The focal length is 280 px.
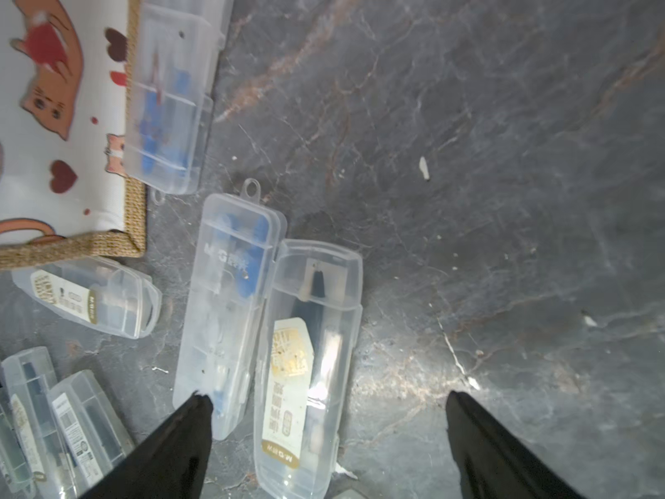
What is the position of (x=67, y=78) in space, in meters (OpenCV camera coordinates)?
(-0.133, -0.080, 0.138)

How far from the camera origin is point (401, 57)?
0.116 meters

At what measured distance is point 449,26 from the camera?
109 mm

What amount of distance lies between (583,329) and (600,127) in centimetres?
6.8

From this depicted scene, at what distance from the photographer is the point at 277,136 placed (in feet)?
0.462

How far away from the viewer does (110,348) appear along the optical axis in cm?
20.9

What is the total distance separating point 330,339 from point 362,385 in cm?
3.3

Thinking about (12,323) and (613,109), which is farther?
(12,323)

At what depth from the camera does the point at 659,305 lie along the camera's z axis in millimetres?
98

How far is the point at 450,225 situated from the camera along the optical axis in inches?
4.64

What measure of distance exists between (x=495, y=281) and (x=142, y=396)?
24.0 centimetres

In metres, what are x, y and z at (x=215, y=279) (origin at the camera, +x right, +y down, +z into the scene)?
(-0.062, 0.015, 0.147)

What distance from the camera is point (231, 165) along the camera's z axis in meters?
0.153

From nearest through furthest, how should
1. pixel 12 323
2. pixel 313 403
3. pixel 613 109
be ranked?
pixel 613 109, pixel 313 403, pixel 12 323

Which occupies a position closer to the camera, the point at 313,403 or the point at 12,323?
the point at 313,403

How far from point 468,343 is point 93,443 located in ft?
0.856

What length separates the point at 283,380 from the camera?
0.139 m

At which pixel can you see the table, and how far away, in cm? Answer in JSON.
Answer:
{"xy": [543, 215], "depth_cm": 10.6}
